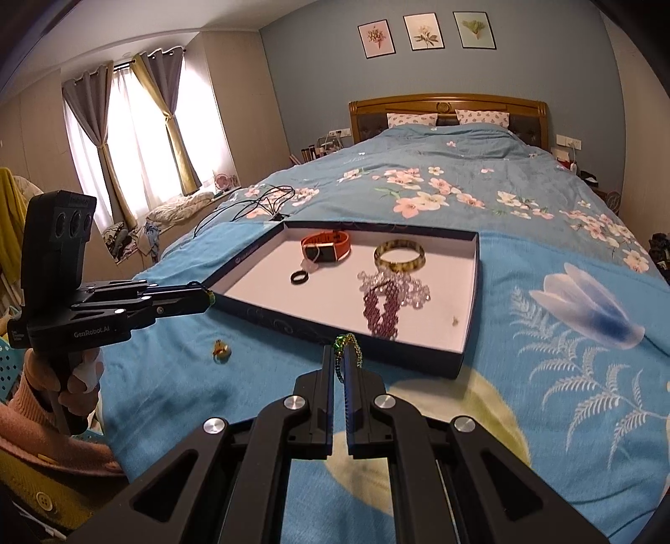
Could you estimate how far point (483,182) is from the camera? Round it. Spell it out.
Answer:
Seventy-eight centimetres.
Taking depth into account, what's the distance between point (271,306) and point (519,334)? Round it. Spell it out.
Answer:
Twenty-five centimetres.
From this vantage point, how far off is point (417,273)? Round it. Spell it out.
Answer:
Twenty-eight centimetres.
